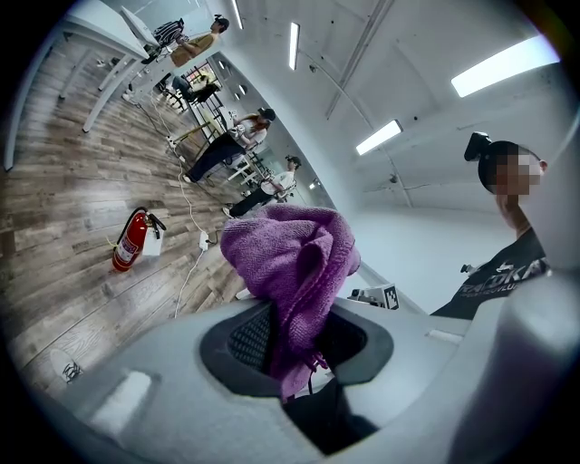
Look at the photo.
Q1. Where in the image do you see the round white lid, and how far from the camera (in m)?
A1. This photo doesn't show any round white lid.

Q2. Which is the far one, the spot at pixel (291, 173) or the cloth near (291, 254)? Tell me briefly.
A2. The spot at pixel (291, 173), it's more distant.

